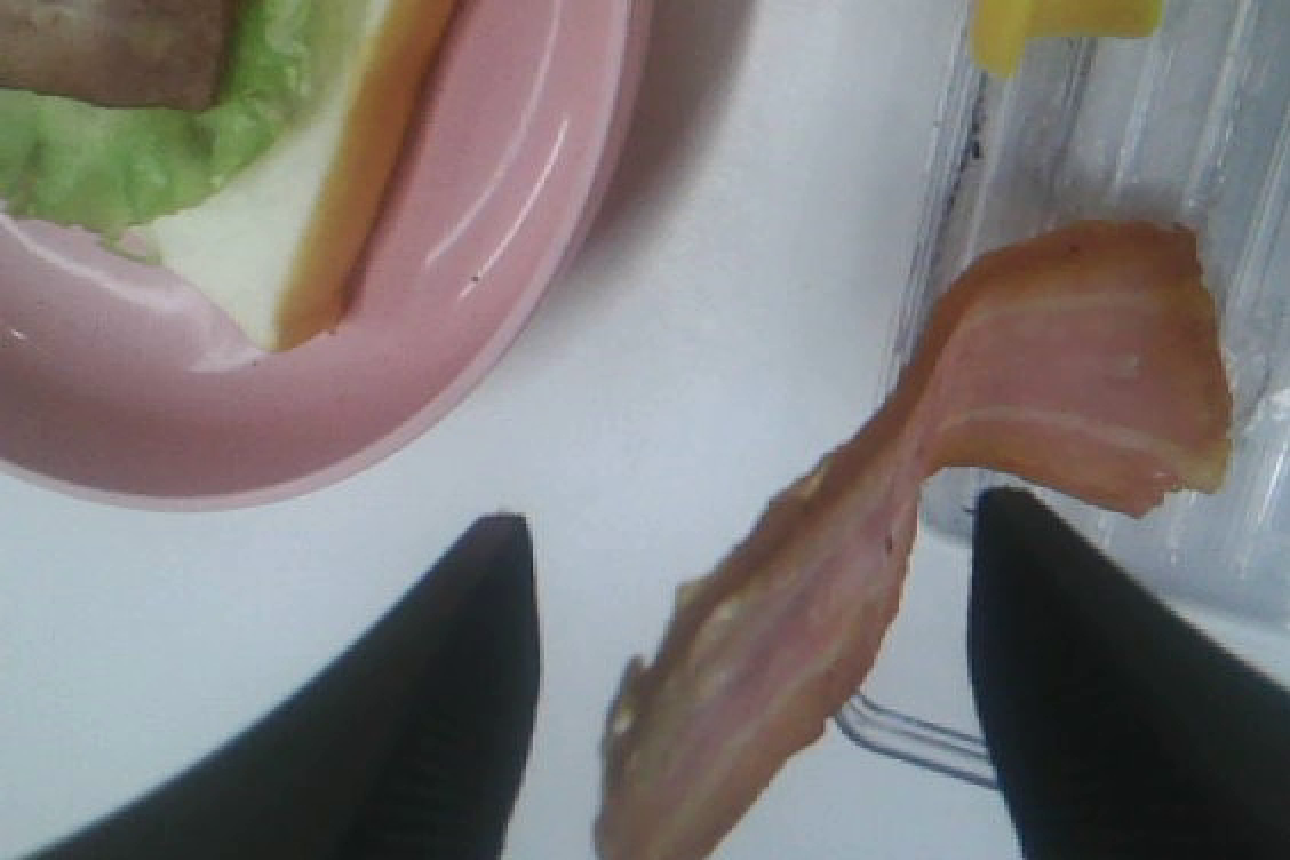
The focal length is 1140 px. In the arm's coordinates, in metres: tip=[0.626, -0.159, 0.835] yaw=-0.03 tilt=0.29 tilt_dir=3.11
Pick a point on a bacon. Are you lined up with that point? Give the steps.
Bacon: pixel (1064, 369)
Where the gripper would land: (733, 584)
Offset right in the image ~ 0.034 m
Offset up in the image ~ -0.001 m
Image right, in the arm's axes = (cos(yaw), sin(yaw)) = (cos(-0.03), sin(-0.03)) = (1.000, -0.030)
Image up, in the arm's axes = (-sin(yaw), cos(yaw)) = (0.030, 1.000)
Move = offset right * image right + offset up * image up = 0.034 * (1.000, -0.030) + (-0.001) * (0.030, 1.000) = (0.034, -0.002) m
New position = tip + move = (0.626, -0.159) + (0.034, -0.002) = (0.660, -0.161) m
Distance to move = sqrt(0.034**2 + (-0.002)**2) = 0.034 m
Lined up (within 0.02 m)? 0.034 >= 0.02, so no
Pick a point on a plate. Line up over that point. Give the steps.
Plate: pixel (140, 399)
Where the gripper would land: (733, 584)
Offset right in the image ~ -0.139 m
Offset up in the image ~ -0.030 m (measured parallel to the ground, though from here the point appears above the landing spot)
Image right, in the arm's axes = (cos(yaw), sin(yaw)) = (cos(-0.03), sin(-0.03)) = (1.000, -0.030)
Image up, in the arm's axes = (-sin(yaw), cos(yaw)) = (0.030, 1.000)
Move = offset right * image right + offset up * image up = -0.139 * (1.000, -0.030) + (-0.030) * (0.030, 1.000) = (-0.140, -0.026) m
New position = tip + move = (0.626, -0.159) + (-0.140, -0.026) = (0.486, -0.185) m
Distance to move = sqrt((-0.140)**2 + (-0.026)**2) = 0.142 m
Lined up already (within 0.02 m)? 0.142 >= 0.02, so no
